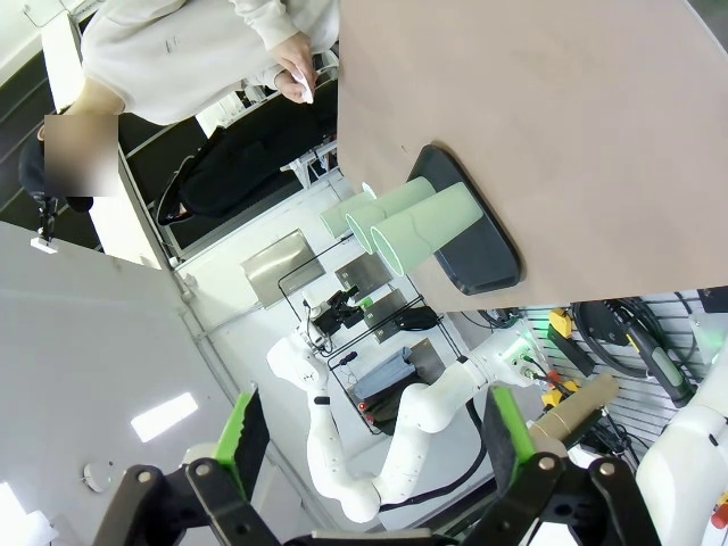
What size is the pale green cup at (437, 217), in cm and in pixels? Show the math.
Actual size ≈ 16.6 cm
Edge pixels: (381, 255), (471, 195)
Size in pixels = √((471 − 381)² + (255 − 195)²) = 108 px
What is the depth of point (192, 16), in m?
0.65
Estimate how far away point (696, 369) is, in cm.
49.2
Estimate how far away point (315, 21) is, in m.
0.74
